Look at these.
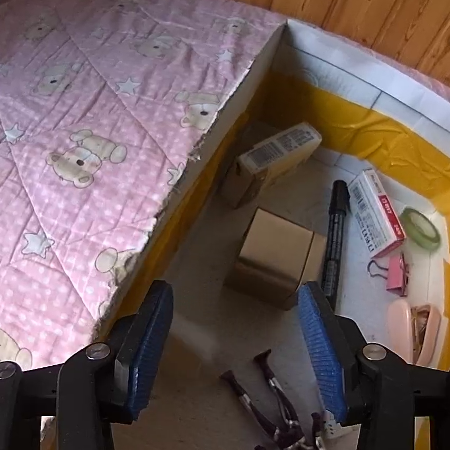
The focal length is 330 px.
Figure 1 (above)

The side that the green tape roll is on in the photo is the right.
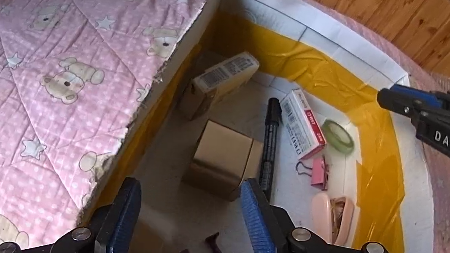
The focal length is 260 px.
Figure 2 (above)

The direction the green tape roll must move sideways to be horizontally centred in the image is left.
